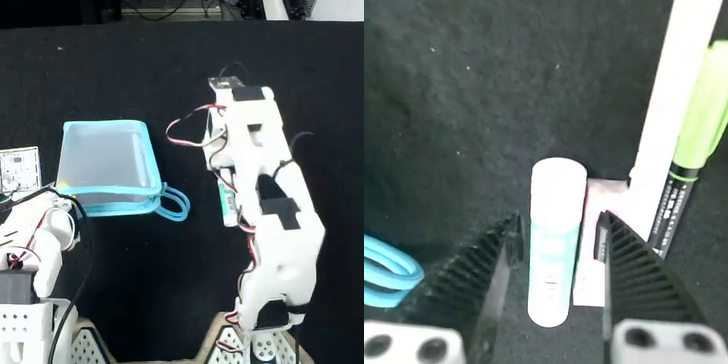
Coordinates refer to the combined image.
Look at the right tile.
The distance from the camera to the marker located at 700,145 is 0.118 m.
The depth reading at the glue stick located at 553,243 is 0.137 m.
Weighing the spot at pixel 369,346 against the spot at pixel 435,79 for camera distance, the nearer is the spot at pixel 369,346.
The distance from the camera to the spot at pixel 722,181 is 0.135 m.
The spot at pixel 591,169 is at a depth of 0.136 m.
